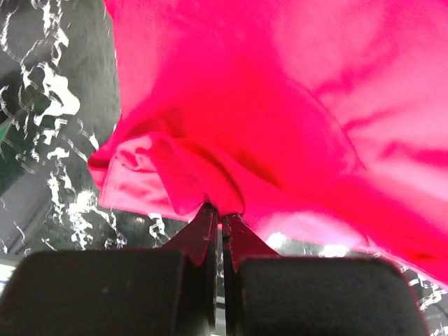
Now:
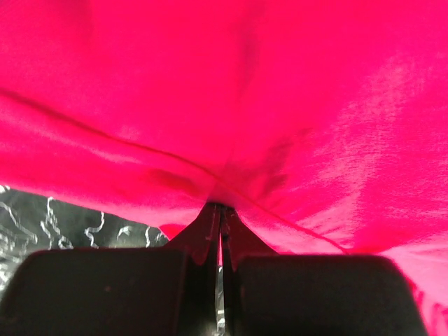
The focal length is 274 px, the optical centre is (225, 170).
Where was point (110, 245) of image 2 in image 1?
hidden
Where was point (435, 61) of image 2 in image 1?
out of view
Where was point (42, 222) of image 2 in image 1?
hidden
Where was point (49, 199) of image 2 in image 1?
hidden
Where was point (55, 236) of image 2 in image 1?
hidden
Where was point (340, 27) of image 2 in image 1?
out of view
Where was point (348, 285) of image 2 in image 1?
on the gripper
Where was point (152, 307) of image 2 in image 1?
on the gripper
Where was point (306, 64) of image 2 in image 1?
out of view
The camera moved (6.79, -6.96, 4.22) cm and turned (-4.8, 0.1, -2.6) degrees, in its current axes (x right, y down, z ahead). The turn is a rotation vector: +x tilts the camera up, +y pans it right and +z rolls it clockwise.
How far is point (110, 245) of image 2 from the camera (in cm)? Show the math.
Same point in image 1: hidden, so can't triangulate
Depth ≈ 21.4 cm
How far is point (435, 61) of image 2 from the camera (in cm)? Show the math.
Same point in image 1: out of view, so can't triangulate
Depth ≈ 9.3 cm
